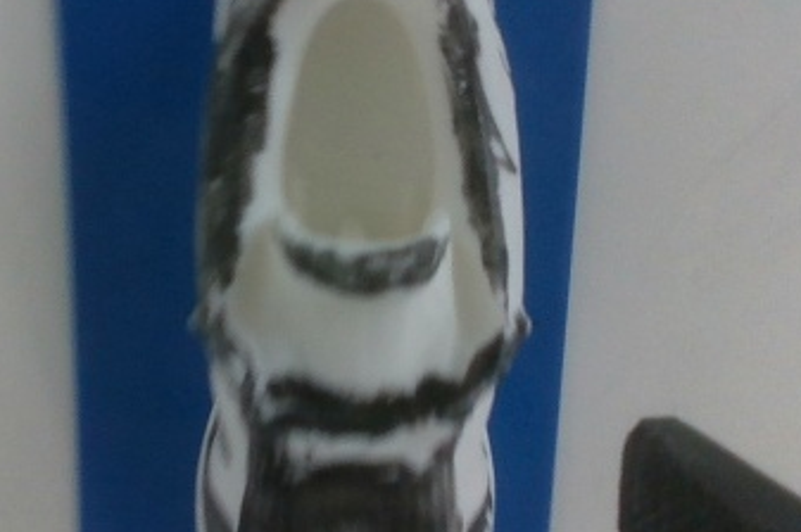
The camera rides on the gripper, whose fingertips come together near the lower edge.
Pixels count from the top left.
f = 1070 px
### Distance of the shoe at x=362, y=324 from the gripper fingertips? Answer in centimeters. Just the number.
3.1

